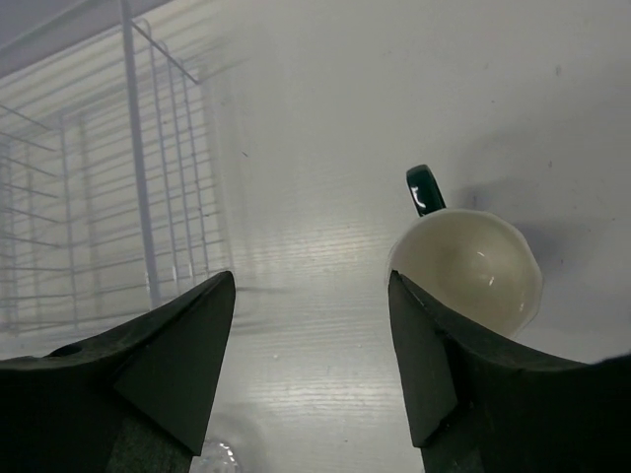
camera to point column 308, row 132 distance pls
Approximately 38 centimetres.
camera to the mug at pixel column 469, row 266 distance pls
Approximately 31 centimetres.
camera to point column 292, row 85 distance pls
Approximately 39 centimetres.
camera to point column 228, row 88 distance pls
Approximately 42 centimetres.
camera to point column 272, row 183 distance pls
Approximately 39 centimetres.
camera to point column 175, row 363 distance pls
Approximately 9 centimetres.
